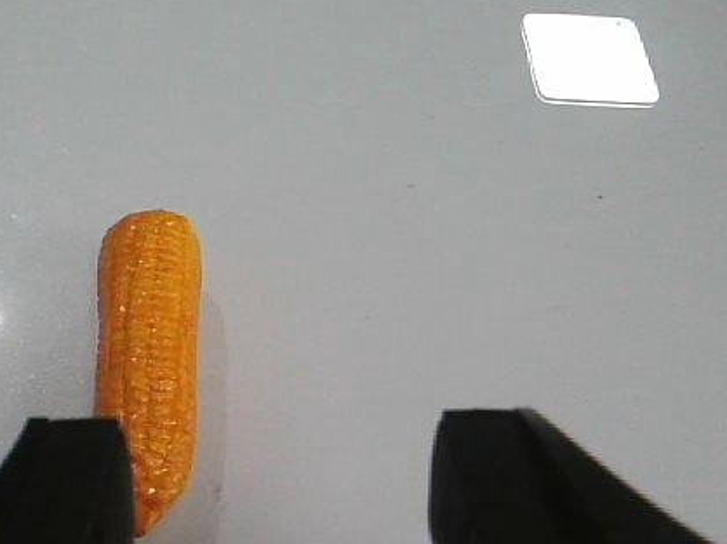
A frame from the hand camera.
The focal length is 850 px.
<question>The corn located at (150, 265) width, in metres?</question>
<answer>0.038 m</answer>
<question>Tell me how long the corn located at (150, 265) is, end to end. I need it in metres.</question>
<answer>0.130 m</answer>
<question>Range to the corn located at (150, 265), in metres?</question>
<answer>0.349 m</answer>
